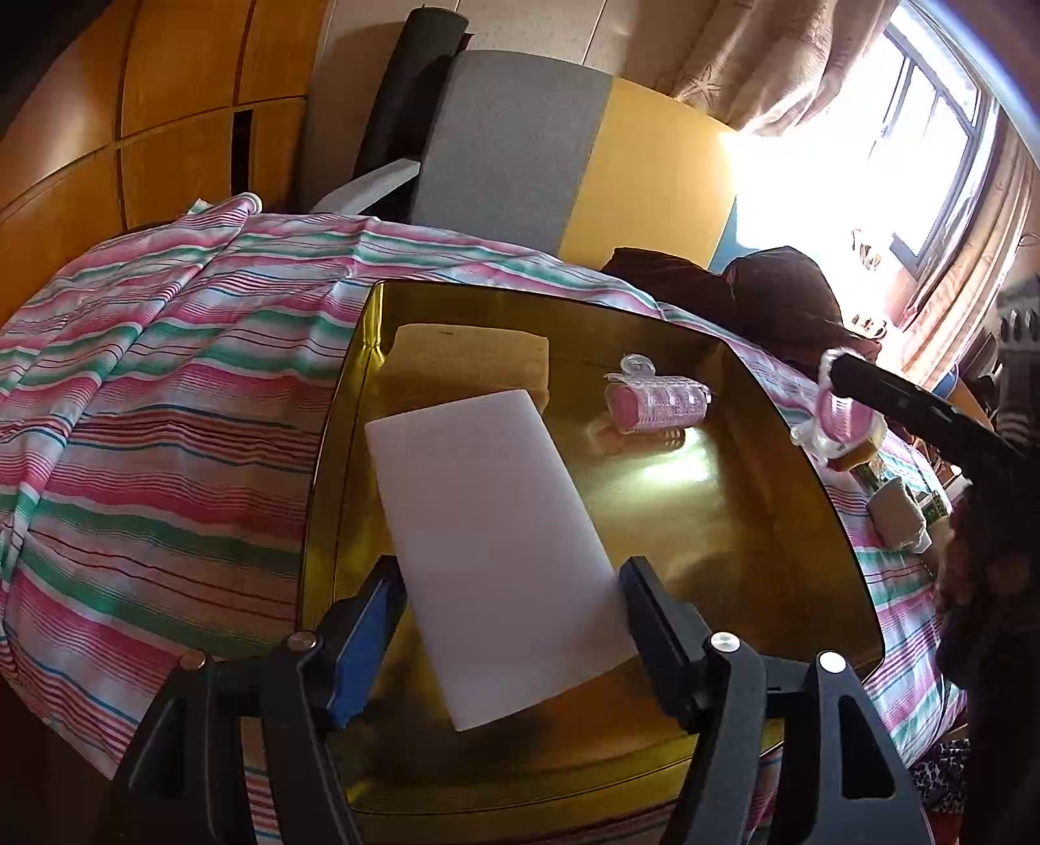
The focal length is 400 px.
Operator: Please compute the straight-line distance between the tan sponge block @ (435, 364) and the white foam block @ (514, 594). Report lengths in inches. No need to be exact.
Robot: about 5 inches
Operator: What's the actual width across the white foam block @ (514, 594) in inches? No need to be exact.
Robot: about 2 inches
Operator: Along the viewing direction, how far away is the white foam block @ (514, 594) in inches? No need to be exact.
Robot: about 4 inches
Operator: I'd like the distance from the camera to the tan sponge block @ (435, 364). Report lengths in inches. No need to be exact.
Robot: about 7 inches
